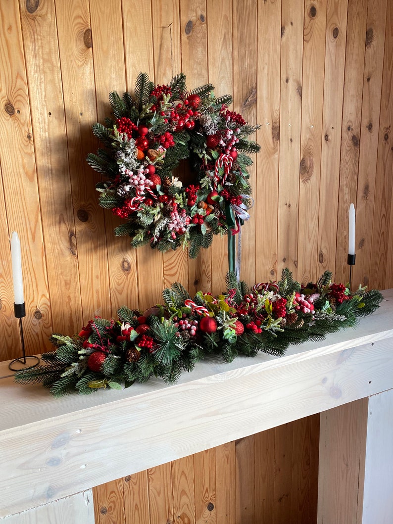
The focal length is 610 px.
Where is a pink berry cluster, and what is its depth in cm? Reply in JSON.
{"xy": [178, 222], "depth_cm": 166.1}
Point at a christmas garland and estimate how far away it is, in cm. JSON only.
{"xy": [198, 332], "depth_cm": 156.6}
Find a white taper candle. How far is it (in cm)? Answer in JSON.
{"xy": [17, 268], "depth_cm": 144.9}
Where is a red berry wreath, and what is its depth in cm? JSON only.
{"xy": [161, 151], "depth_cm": 161.1}
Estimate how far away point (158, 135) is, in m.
1.62
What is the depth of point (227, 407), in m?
1.59
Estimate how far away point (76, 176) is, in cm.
167.6
